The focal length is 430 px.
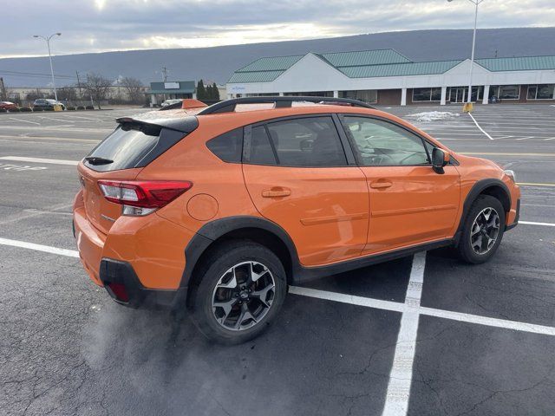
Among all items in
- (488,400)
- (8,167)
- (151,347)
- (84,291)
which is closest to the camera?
(488,400)

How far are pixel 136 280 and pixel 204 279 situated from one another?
0.44 metres

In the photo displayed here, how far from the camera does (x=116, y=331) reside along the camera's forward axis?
3393 mm

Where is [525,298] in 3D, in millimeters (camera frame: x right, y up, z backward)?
(2212, -807, -3836)

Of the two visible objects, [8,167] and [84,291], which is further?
[8,167]

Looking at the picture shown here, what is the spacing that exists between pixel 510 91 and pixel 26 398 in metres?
66.6

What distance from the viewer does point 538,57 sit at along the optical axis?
56.9m

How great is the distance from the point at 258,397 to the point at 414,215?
83.8 inches

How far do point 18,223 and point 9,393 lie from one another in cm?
423

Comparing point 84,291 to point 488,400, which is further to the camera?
point 84,291

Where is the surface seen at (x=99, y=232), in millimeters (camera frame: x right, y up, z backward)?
(-1309, -182, -3166)

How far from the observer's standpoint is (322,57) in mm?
62469

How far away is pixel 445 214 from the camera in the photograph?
411 cm

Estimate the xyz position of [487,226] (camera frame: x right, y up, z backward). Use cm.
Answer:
(222, -20, -454)

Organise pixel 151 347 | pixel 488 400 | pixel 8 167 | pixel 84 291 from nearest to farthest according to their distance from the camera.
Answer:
1. pixel 488 400
2. pixel 151 347
3. pixel 84 291
4. pixel 8 167

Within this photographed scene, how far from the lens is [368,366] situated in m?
2.95

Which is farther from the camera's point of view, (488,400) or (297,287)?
(297,287)

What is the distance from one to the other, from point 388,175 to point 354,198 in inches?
17.0

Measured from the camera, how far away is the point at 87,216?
3.52 meters

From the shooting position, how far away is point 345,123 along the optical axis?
3.62 meters

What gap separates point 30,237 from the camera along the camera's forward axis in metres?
5.58

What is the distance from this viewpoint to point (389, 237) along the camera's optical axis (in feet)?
12.4

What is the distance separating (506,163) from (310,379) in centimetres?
1025
